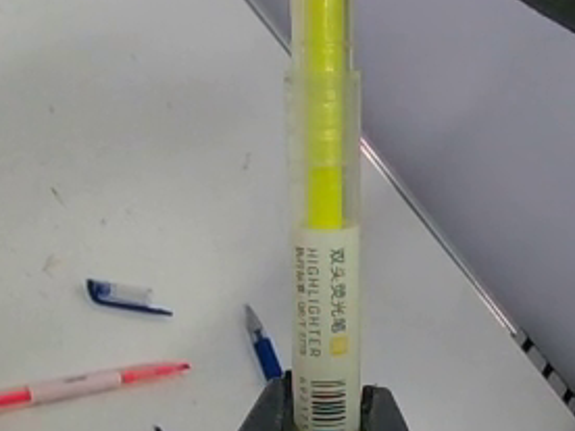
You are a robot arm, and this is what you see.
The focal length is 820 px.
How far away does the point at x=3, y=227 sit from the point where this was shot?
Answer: The distance between the lens and the point at x=3, y=227 is 44.6 centimeters.
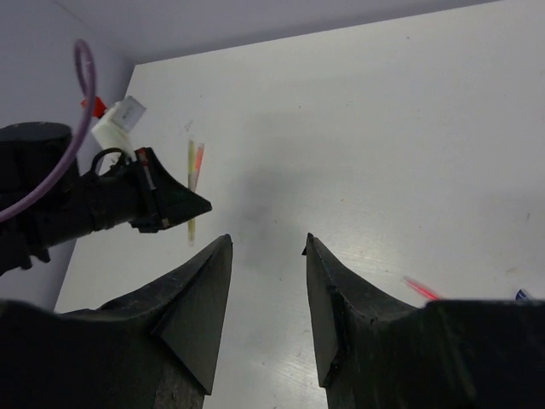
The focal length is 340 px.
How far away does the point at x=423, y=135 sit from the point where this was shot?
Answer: The distance between the lens and the point at x=423, y=135 is 44.6 centimeters.
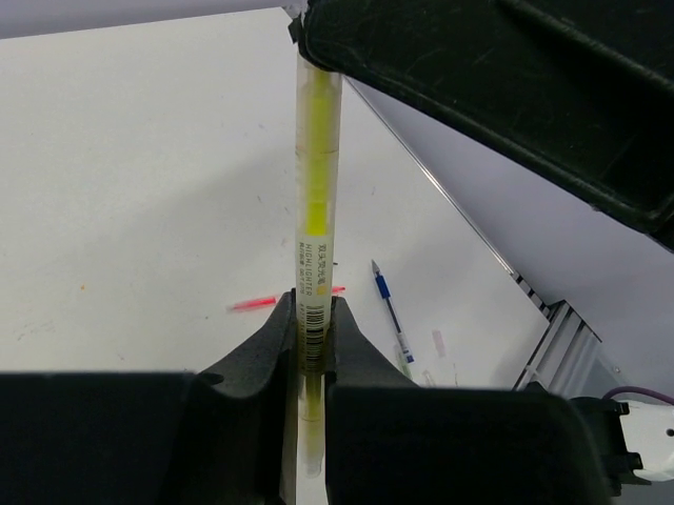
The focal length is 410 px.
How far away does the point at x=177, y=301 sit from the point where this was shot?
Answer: The distance between the lens and the point at x=177, y=301 is 40.9 centimeters.
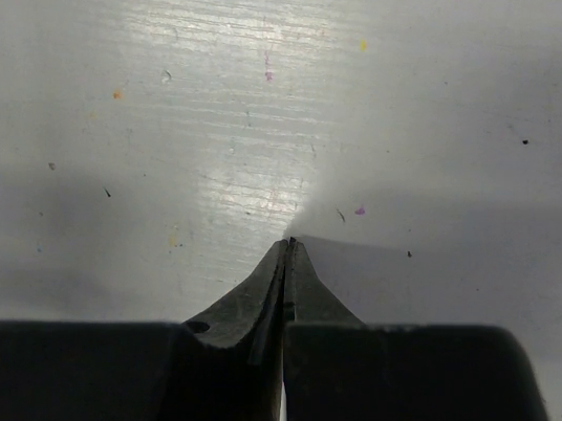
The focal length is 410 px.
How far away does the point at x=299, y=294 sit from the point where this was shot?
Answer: The distance between the lens and the point at x=299, y=294 is 9.4 centimeters.
